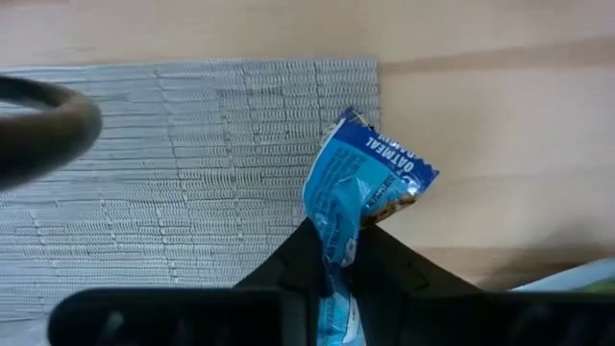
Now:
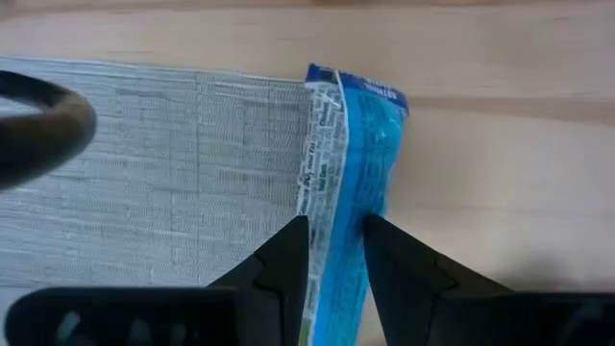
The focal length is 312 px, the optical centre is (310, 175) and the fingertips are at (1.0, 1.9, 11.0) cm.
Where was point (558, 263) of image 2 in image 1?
[590, 229]
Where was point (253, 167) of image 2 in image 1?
[240, 165]
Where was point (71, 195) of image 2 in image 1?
[45, 221]
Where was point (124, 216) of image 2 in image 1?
[108, 235]
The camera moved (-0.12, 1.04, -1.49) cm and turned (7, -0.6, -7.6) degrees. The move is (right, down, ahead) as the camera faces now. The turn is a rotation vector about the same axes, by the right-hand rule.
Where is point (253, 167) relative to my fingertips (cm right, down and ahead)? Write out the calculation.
In image 1: (240, 165)
Lens distortion: small
With the camera's turn undone = (240, 165) rotated by (-7, 0.6, 7.6) degrees = (243, 194)
Disparity in y = 194 - 167 = 27 px
Pixels from centre = 194 - 175 = 19 px
Depth = (focal length * move down - pixels from centre * move ahead) / disparity = (312 * 1.04 - 19 * (-1.49)) / 27 = (324.48 - (-28.31)) / 27 = 352.79 / 27 = 13.1 cm
Right of the camera = (x - centre x) * depth / focal length = (253 - 310) * 13.1 / 312 = -2.4 cm
Down from the camera = (y - centre y) * depth / focal length = (167 - 175) * 13.1 / 312 = -0.3 cm
Offset = (right, down, depth) - fingertips = (-2.4, -0.3, 13.1) - (1.0, 1.9, 11.0) = (-3.4, -2.2, 2.1) cm
Is that point where the fingertips would close? no
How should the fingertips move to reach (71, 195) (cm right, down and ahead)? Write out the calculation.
In image 1: (45, 221)
Lens distortion: small
With the camera's turn undone = (45, 221) rotated by (-7, 0.6, 7.6) degrees = (39, 224)
Disparity in x = 39 - 71 = -32 px
Pixels from centre = 39 - 310 = -271 px
Depth = (focal length * move right - pixels from centre * move ahead) / disparity = (312 * (-0.12) - (-271) * (-1.49)) / (-32) = (-37.44 - 403.79) / (-32) = -441.23 / (-32) = 13.8 cm
Right of the camera = (x - centre x) * depth / focal length = (71 - 310) * 13.8 / 312 = -10.6 cm
Down from the camera = (y - centre y) * depth / focal length = (195 - 175) * 13.8 / 312 = 0.9 cm
Offset = (right, down, depth) - fingertips = (-10.6, 0.9, 13.8) - (1.0, 1.9, 11.0) = (-11.6, -1.0, 2.8) cm
Is that point where the fingertips would close? no
